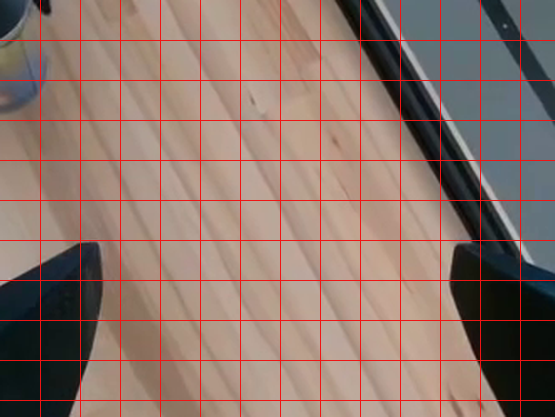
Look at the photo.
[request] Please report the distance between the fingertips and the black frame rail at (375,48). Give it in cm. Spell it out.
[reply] Thirty-seven centimetres
